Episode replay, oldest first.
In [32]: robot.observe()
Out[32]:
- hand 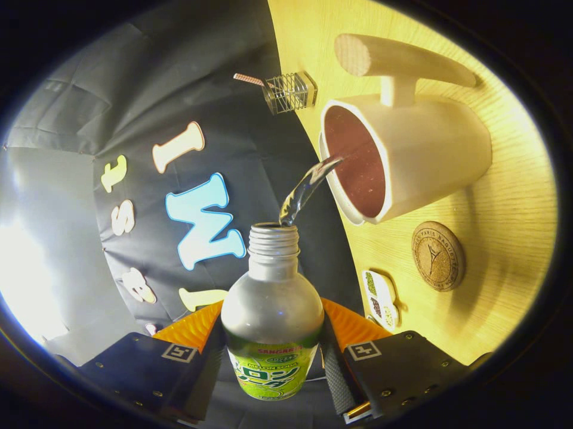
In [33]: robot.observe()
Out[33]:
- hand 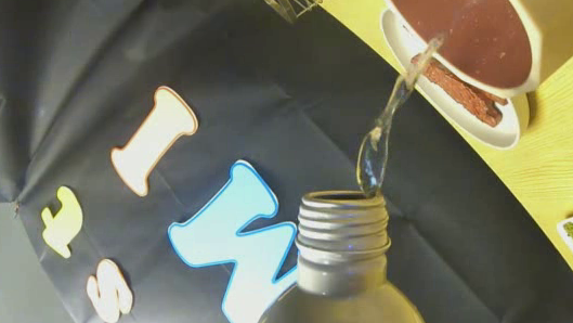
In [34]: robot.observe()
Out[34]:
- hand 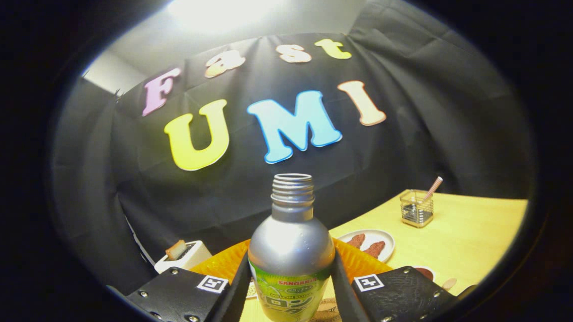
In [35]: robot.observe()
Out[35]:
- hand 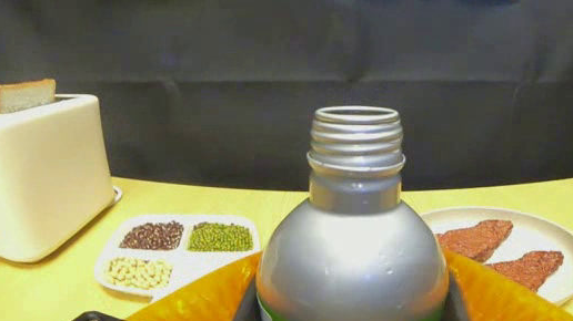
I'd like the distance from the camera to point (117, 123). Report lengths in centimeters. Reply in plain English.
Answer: Point (117, 123) is at a depth of 55.2 centimeters.
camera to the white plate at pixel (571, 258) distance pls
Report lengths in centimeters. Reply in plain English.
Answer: Looking through the camera, the white plate at pixel (571, 258) is about 23.2 centimeters away.
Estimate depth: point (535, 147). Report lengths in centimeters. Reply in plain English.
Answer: Point (535, 147) lies at roughly 51.4 centimeters from the camera.
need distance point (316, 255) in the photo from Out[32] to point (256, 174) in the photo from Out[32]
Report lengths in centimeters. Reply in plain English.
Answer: The real-world distance between point (316, 255) in the photo from Out[32] and point (256, 174) in the photo from Out[32] is approximately 35.5 centimeters.
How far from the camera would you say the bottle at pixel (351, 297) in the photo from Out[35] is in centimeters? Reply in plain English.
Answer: The camera is separated from the bottle at pixel (351, 297) in the photo from Out[35] by 9.3 centimeters.
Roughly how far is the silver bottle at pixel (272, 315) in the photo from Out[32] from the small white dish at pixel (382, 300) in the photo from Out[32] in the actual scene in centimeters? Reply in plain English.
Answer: Going straight from the silver bottle at pixel (272, 315) in the photo from Out[32] to the small white dish at pixel (382, 300) in the photo from Out[32] covers 29.4 centimeters.
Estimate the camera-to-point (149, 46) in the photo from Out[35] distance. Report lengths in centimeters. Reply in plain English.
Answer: From the lens, point (149, 46) in the photo from Out[35] is about 51.2 centimeters away.
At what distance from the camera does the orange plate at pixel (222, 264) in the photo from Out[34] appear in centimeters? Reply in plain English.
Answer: The orange plate at pixel (222, 264) in the photo from Out[34] has a depth from the camera of 8.6 centimeters.
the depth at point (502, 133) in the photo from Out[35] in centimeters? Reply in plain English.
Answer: The estimated depth of point (502, 133) in the photo from Out[35] from the camera is 51.0 centimeters.
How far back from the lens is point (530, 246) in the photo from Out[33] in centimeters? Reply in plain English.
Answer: Point (530, 246) in the photo from Out[33] has a depth from the camera of 47.3 centimeters.
